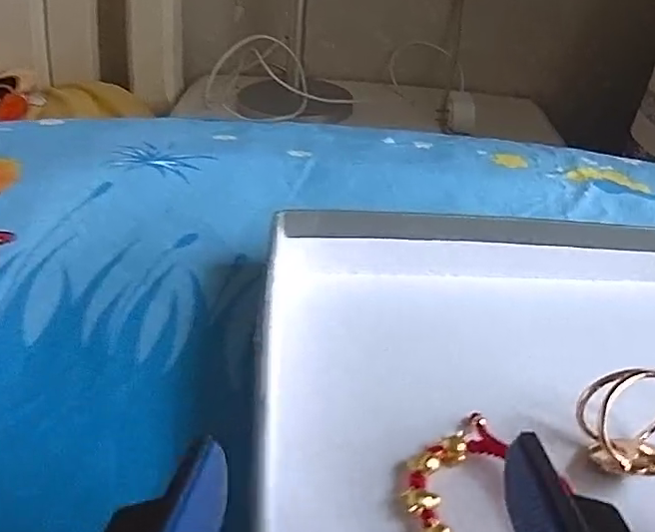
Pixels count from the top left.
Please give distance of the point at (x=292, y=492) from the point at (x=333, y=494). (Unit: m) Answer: 0.013m.
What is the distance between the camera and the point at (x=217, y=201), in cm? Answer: 30.6cm.
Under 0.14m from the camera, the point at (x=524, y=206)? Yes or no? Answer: No.
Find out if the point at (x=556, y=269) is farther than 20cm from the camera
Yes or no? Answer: Yes.
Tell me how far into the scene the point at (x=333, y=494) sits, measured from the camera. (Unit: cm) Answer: 18.0cm.
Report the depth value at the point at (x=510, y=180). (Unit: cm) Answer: 34.4cm.
